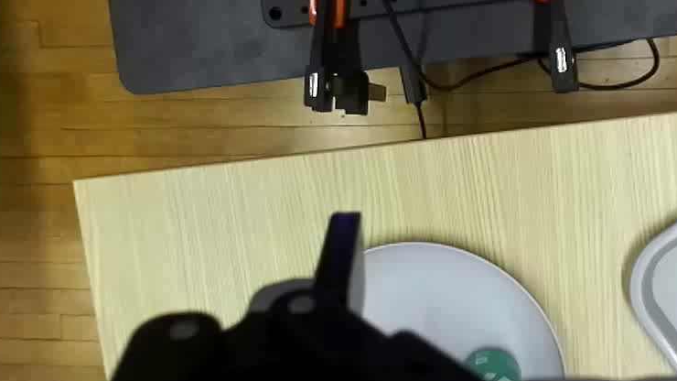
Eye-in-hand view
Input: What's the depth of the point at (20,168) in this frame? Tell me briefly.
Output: 155.9 centimeters.
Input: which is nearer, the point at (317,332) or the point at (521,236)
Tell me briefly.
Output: The point at (317,332).
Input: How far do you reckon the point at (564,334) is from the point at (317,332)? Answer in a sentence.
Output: My estimate is 53.3 centimeters.
